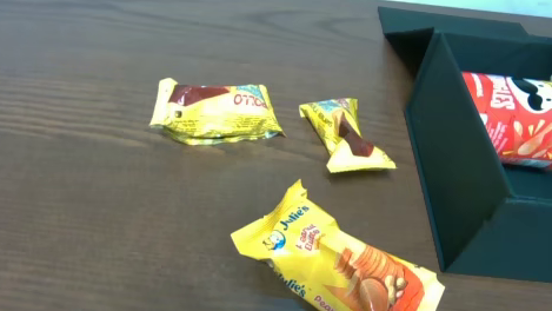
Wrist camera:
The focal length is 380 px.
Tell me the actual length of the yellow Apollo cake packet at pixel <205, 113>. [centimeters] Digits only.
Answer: 9.5
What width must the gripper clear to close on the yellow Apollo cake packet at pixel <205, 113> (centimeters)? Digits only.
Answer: 4.6
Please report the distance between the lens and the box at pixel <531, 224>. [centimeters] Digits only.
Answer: 20.5
